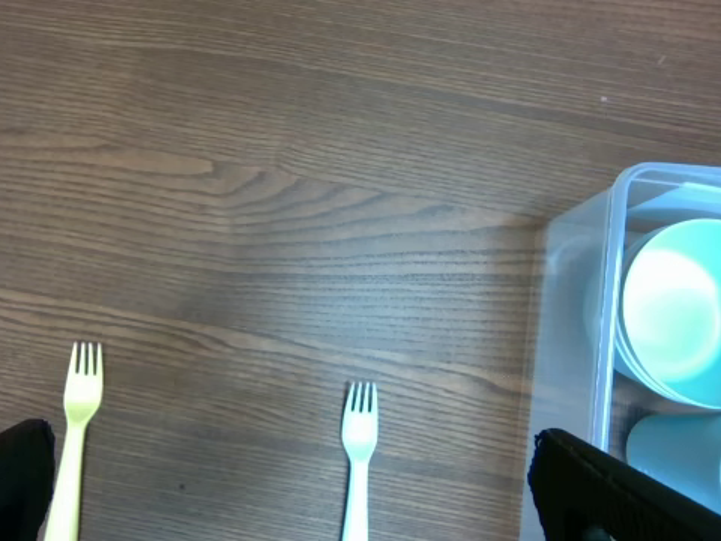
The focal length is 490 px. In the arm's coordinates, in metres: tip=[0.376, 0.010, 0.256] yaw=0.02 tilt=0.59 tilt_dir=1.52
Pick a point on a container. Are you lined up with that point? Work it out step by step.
Container: pixel (663, 194)
Spot straight below the gripper: (276, 367)
Gap right in the image ≈ 0.240 m
Gap up in the image ≈ 0.114 m
Image right, in the arm's axes = (cos(yaw), sin(yaw)) = (cos(0.02), sin(0.02)) = (1.000, 0.020)
Image up, in the arm's axes = (-sin(yaw), cos(yaw)) = (-0.020, 1.000)
Move = gap right × image right + gap up × image up = 0.240 × (1.000, 0.020) + 0.114 × (-0.020, 1.000) = (0.238, 0.119) m
Target = tip + move = (0.376, 0.010) + (0.238, 0.119) = (0.614, 0.129) m
Length of the move = √(0.238² + 0.119²) = 0.266 m
Lined up (within 0.02 m)? 0.266 ≥ 0.02, so no
